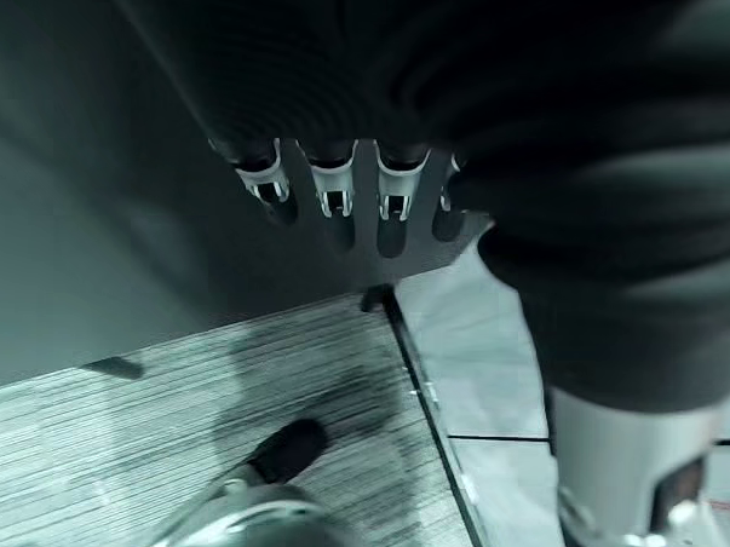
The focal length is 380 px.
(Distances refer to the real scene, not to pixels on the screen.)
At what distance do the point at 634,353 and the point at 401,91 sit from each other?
59 millimetres

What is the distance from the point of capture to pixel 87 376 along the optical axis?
61.0 centimetres

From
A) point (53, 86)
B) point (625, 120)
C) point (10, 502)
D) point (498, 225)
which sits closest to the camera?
point (625, 120)

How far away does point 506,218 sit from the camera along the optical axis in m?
0.07

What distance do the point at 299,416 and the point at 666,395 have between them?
24.21 inches

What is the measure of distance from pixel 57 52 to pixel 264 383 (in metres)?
0.57

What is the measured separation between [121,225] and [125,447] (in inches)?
21.06

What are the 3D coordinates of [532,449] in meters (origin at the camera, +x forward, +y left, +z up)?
(0.379, -0.172, -0.182)

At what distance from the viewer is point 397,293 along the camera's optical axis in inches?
26.33

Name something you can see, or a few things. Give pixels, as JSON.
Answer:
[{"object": "striped floor", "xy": [157, 419]}]

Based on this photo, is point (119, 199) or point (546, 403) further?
point (119, 199)

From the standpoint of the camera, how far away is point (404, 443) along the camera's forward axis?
63.1 cm

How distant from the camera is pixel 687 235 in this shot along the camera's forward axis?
5.2 centimetres

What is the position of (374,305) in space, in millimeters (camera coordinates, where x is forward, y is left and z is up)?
(706, -18, -61)

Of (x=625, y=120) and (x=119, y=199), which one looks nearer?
(x=625, y=120)

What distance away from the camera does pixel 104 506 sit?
0.55 metres

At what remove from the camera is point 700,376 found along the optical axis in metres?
0.06

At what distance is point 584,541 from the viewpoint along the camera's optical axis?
3.62 inches
